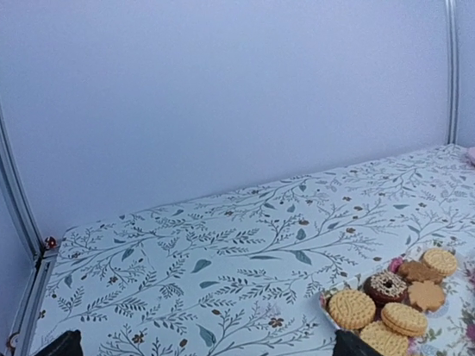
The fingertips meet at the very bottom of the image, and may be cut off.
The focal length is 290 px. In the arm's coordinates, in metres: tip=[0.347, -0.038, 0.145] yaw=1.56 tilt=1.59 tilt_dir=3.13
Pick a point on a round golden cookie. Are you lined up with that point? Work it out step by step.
Round golden cookie: at (440, 260)
Going straight down, the gripper lands: below the image
Offset right in the image: about 0.263 m
Offset up in the image: about 0.157 m
Image right, in the arm's axes = (cos(yaw), sin(yaw)) = (cos(1.56), sin(1.56)) = (0.011, 1.000)
Image up, in the arm's axes = (-sin(yaw), cos(yaw)) = (-1.000, 0.011)
Move = offset right * image right + offset up * image up = 0.263 * (0.011, 1.000) + 0.157 * (-1.000, 0.011) = (-0.154, 0.265) m
Goal = tip + move = (0.347, -0.038) + (-0.154, 0.265) = (0.193, 0.227) m
Distance to move = sqrt((-0.154)^2 + 0.265^2) = 0.306 m
Lined up (within 0.02 m)? 0.306 >= 0.02, so no
